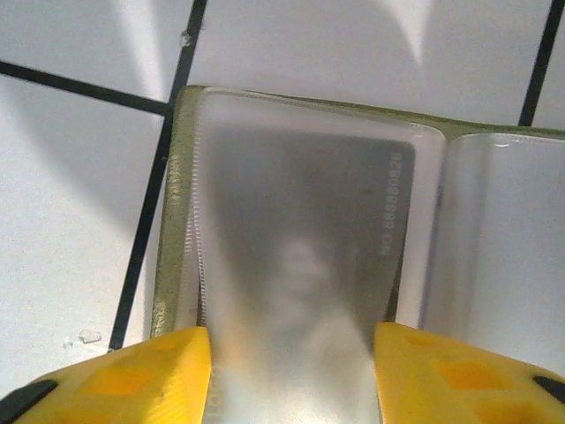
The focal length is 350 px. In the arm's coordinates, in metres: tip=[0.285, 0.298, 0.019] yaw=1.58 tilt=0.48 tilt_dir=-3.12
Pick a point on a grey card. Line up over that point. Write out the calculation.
Grey card: pixel (301, 255)
Spot straight below the gripper: (289, 342)
Error right in the picture ≈ 0.004 m
Error up in the picture ≈ 0.024 m
Picture right, in the arm's axes = (cos(yaw), sin(yaw)) = (cos(1.58), sin(1.58)) = (-0.009, 1.000)
Picture up, in the arm's axes = (-sin(yaw), cos(yaw)) = (-1.000, -0.009)
Move = error right × picture right + error up × picture up = 0.004 × (-0.009, 1.000) + 0.024 × (-1.000, -0.009) = (-0.024, 0.004) m
New position = tip + move = (0.285, 0.298) + (-0.024, 0.004) = (0.261, 0.302) m
Length of the move = √((-0.024)² + 0.004²) = 0.024 m
Lined up already (within 0.02 m)? 0.024 ≥ 0.02, so no
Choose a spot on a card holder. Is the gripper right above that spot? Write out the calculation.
Card holder: pixel (168, 266)
Spot straight below the gripper: (289, 342)
Error right in the picture ≈ -0.034 m
Error up in the picture ≈ 0.021 m
Picture right, in the arm's axes = (cos(yaw), sin(yaw)) = (cos(1.58), sin(1.58)) = (-0.009, 1.000)
Picture up, in the arm's axes = (-sin(yaw), cos(yaw)) = (-1.000, -0.009)
Move = error right × picture right + error up × picture up = -0.034 × (-0.009, 1.000) + 0.021 × (-1.000, -0.009) = (-0.021, -0.034) m
New position = tip + move = (0.285, 0.298) + (-0.021, -0.034) = (0.264, 0.264) m
Length of the move = √((-0.021)² + (-0.034)²) = 0.040 m
Lined up (within 0.02 m)? 0.040 ≥ 0.02, so no
